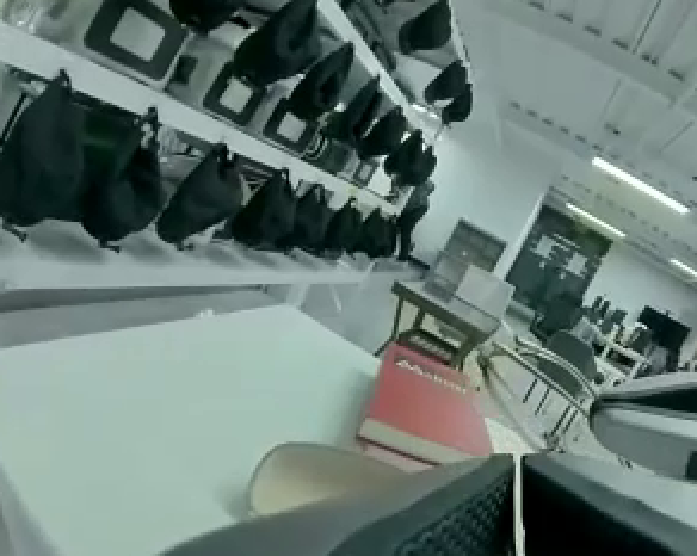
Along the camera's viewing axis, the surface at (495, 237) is 406.4cm out.
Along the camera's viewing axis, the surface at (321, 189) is 131.1cm out.
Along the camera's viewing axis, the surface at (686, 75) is 151.3cm out.
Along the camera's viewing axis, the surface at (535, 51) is 254.4cm out.
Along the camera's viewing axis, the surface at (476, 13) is 240.9cm out.
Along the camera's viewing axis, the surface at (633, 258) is 355.2cm out.
